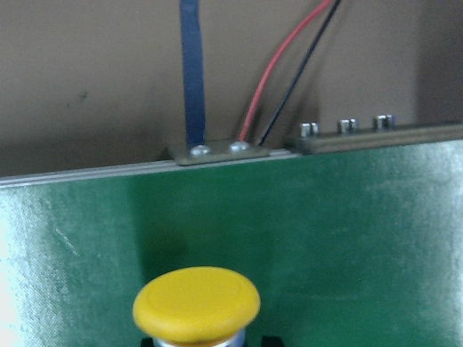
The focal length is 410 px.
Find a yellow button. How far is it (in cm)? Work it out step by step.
Location: (194, 306)
Edge pixels: (133, 310), (259, 303)
Apparent size = sqrt((259 - 133)**2 + (310 - 303)**2) = 126 px
Actual size ~ 4.3 cm
Depth = focal length * actual size / apparent size = 410 * 4.3 / 126 = 14.0 cm
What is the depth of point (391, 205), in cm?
15.8
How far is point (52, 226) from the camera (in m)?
0.153
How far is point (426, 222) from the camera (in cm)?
16.0
